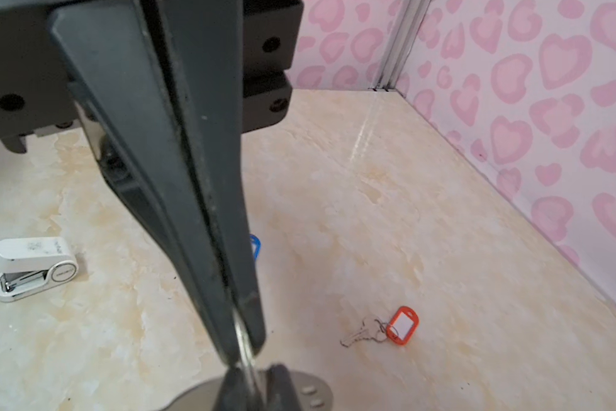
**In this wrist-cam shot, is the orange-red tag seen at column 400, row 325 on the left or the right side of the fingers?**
right

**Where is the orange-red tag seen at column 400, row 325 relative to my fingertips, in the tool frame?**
5.7 in right, 9.7 in down, 9.3 in forward

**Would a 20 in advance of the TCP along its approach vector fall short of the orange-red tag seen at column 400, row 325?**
nope

